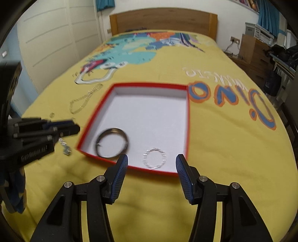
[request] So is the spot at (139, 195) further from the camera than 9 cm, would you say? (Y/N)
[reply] Y
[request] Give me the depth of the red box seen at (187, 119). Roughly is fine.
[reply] The red box seen at (187, 119) is at a depth of 21 cm.
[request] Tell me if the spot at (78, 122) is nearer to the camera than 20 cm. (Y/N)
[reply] N
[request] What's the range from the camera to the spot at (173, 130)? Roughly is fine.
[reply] The camera sees the spot at (173, 130) at a depth of 23 cm.
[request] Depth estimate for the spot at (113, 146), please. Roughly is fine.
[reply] From where the picture was taken, the spot at (113, 146) is about 22 cm away.
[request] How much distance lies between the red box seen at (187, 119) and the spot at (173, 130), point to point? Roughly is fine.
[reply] From the red box seen at (187, 119) to the spot at (173, 130) it is 4 cm.
